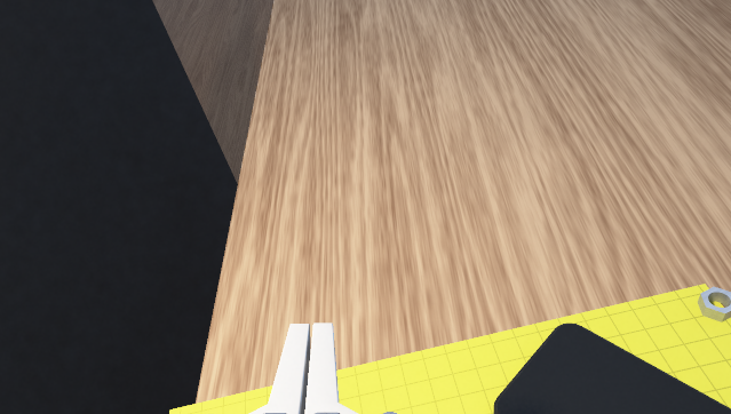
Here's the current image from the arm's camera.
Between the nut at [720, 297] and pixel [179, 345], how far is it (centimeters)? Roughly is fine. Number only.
76
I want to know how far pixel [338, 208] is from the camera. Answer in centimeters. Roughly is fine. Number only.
44
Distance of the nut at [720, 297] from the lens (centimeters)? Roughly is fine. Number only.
32
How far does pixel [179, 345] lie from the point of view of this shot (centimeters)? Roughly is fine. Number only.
86
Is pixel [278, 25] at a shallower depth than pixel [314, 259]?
nope
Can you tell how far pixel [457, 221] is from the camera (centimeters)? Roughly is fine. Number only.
41
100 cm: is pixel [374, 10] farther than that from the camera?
nope
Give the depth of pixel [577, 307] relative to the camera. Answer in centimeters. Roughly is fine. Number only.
34
